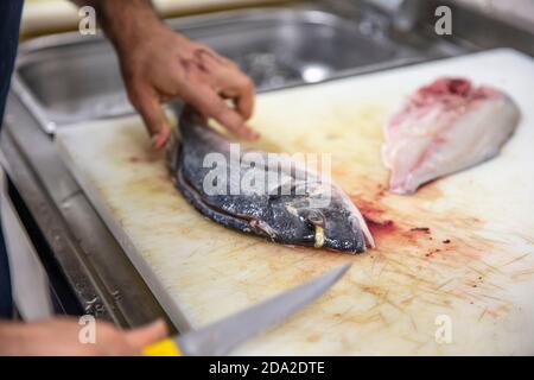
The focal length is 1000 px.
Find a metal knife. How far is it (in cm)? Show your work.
Pixel: (246, 321)
Edge pixels: (144, 354), (348, 268)
Size in the image = sqrt((348 - 144)^2 + (354 - 268)^2) = 221 px
Actual size ≈ 17.4 cm
Distance from the camera = focal length * actual size / size in the image = 1000 * 17.4 / 221 = 78.7 cm
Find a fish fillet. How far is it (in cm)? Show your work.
Pixel: (445, 132)
Edge pixels: (385, 164), (509, 97)
Size in the image = sqrt((509 - 385)^2 + (164 - 97)^2) = 141 px
Actual size ≈ 15.1 cm
Distance from the camera = focal length * actual size / size in the image = 1000 * 15.1 / 141 = 107.1 cm
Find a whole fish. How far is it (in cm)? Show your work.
Pixel: (267, 195)
Edge pixels: (167, 147), (372, 245)
Size in the image = sqrt((372 - 167)^2 + (245 - 147)^2) = 227 px
Actual size ≈ 21.4 cm
Distance from the camera = focal length * actual size / size in the image = 1000 * 21.4 / 227 = 94.3 cm
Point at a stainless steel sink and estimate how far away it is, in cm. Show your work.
Pixel: (234, 33)
Edge pixels: (13, 83), (415, 51)
Size in the image = sqrt((415 - 13)^2 + (83 - 51)^2) = 403 px
Actual size ≈ 57.6 cm
Distance from the camera = focal length * actual size / size in the image = 1000 * 57.6 / 403 = 142.9 cm
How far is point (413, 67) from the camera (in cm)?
125.3
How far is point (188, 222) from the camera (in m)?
0.953
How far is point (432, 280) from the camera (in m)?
0.877
